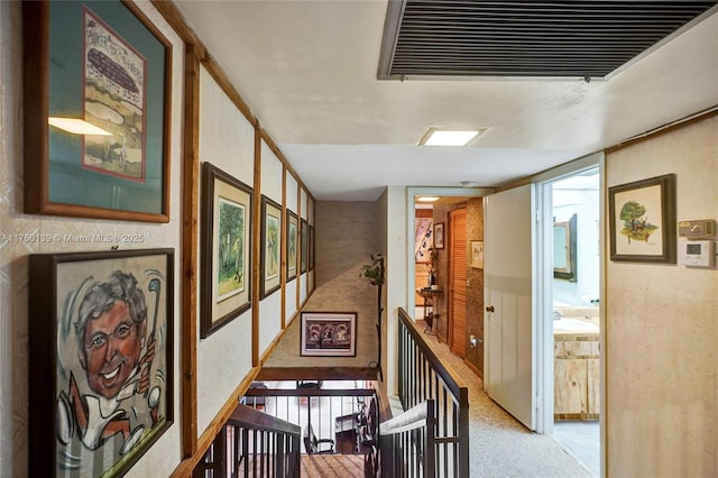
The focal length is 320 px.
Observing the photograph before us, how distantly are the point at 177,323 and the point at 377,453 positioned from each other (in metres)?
2.80

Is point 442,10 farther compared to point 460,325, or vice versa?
point 460,325

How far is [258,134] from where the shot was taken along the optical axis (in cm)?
160

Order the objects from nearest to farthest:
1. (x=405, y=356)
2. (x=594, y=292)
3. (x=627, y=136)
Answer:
(x=627, y=136) → (x=405, y=356) → (x=594, y=292)

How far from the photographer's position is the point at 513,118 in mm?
1530

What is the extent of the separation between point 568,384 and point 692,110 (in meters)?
2.60

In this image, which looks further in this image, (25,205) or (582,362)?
(582,362)

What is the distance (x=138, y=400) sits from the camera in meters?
0.69

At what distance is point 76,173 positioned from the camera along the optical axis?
0.52 meters

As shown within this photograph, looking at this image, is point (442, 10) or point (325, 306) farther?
point (325, 306)

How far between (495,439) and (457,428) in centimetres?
171

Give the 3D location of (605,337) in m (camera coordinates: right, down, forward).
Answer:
(1.66, 0.66, 2.18)

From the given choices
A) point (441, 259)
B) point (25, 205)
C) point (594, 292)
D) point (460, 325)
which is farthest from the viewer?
point (441, 259)

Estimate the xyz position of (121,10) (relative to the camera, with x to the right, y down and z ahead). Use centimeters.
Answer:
(-46, -44, 62)

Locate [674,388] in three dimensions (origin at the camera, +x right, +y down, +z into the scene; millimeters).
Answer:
(1671, 793, 1708)

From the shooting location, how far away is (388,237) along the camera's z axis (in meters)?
3.48

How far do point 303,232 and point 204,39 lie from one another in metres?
2.61

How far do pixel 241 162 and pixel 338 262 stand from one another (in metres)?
3.58

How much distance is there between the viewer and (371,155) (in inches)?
90.4

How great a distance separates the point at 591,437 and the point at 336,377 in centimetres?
302

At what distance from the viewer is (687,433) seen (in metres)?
1.64

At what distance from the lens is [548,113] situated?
4.88ft

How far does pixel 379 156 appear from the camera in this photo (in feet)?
7.63
